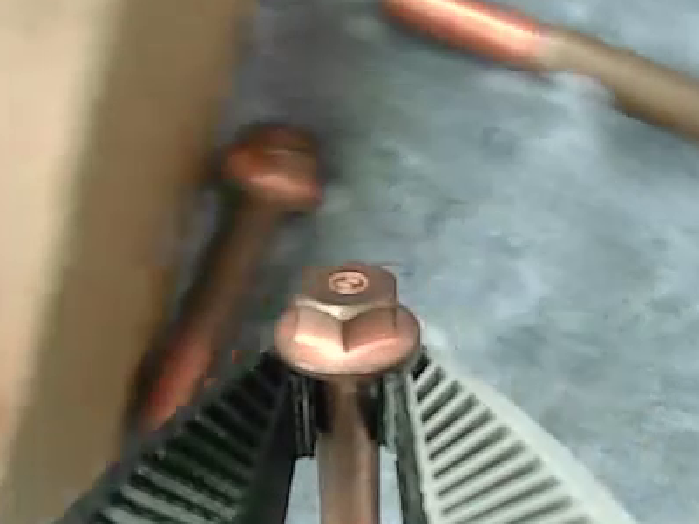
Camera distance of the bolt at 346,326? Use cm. 10.6 centimeters
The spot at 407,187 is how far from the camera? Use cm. 14.8 centimeters
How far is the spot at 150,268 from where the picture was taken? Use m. 0.148 meters
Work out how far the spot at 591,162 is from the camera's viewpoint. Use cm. 13.9 centimeters
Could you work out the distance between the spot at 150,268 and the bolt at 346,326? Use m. 0.057 meters
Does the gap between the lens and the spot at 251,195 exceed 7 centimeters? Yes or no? yes
